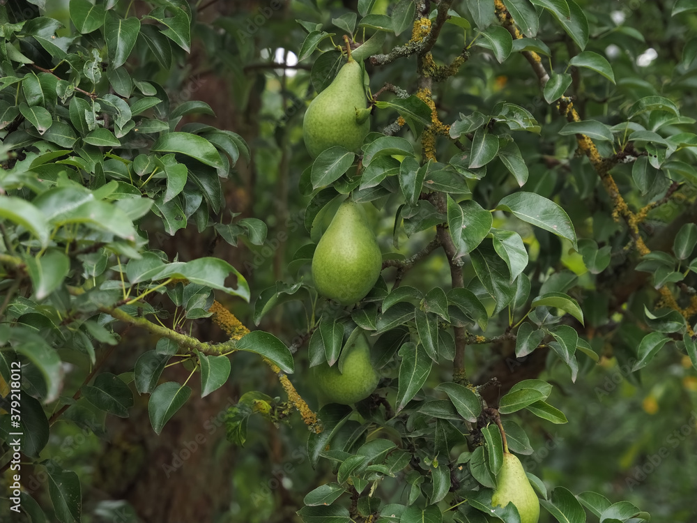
Query: So how far away from us is the green pear @ (x=347, y=256) in this picture?
A) 91 cm B) 54 cm
Result: A) 91 cm
Query: distance from camera to the green leaf @ (x=207, y=275)?
A) 120 cm B) 78 cm
Result: B) 78 cm
Query: Camera-to-glossy leaf @ (x=540, y=213) range?
A) 45 cm B) 346 cm C) 176 cm D) 89 cm
Result: D) 89 cm
Query: Give me the depth of point (x=366, y=56).
A) 96 cm B) 203 cm
Result: A) 96 cm
Query: Say whether point (x=363, y=421) sits closer to the lens than point (x=56, y=201) does.
A) Yes B) No
Result: B) No
Query: What depth would a depth sensor at the camera report for point (x=373, y=406)?
A) 397 cm B) 198 cm C) 99 cm
Result: C) 99 cm
